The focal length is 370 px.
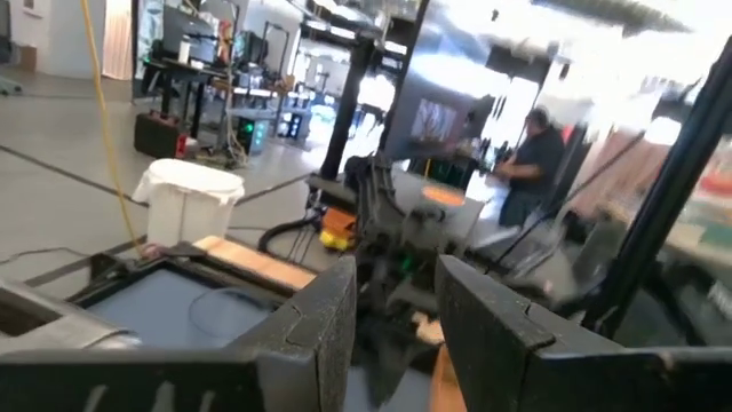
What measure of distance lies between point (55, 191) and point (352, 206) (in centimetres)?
252.4

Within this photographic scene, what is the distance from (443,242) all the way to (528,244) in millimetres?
951

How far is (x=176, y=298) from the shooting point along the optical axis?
0.629 m

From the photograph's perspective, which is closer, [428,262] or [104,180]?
[428,262]

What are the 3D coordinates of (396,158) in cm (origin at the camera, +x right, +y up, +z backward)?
(7.1, 13.4, -96.7)

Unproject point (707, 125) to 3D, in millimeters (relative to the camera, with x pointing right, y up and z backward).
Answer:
(397, 99, -429)

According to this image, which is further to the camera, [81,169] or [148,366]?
[81,169]

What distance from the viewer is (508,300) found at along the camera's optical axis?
73 mm

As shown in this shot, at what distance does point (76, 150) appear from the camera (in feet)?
10.519

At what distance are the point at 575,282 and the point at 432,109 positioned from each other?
0.700 metres

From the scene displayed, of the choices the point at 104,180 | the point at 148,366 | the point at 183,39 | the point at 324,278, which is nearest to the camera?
the point at 148,366

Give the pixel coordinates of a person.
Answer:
(532,161)

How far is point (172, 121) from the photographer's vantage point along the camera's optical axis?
359.2 cm

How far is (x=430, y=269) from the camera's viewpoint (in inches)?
18.28

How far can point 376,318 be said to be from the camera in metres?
0.428

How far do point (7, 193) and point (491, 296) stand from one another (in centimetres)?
317.3

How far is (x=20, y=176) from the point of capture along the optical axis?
2.520 metres

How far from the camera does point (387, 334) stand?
1.376 feet
